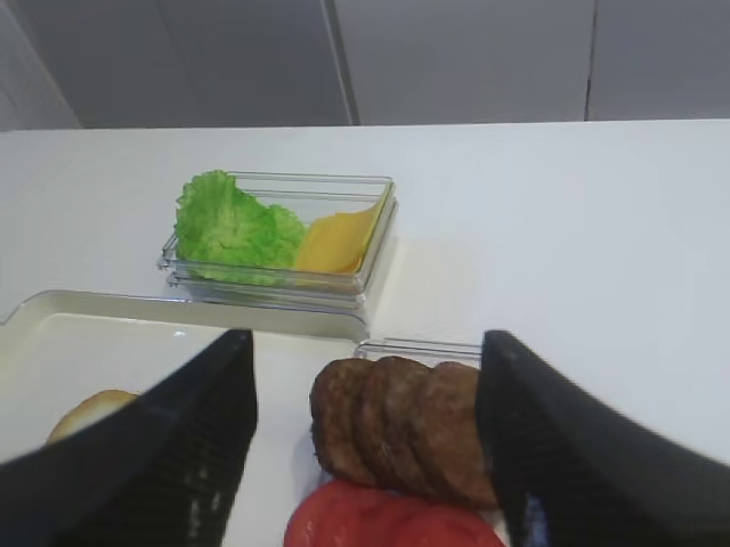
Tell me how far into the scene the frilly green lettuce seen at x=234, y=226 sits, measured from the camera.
Approximately 557 mm.
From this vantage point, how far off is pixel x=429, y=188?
Approximately 621 mm.
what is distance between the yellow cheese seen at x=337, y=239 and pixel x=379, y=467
Approximately 233 mm.
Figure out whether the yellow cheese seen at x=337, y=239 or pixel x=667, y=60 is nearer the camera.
The yellow cheese seen at x=337, y=239.
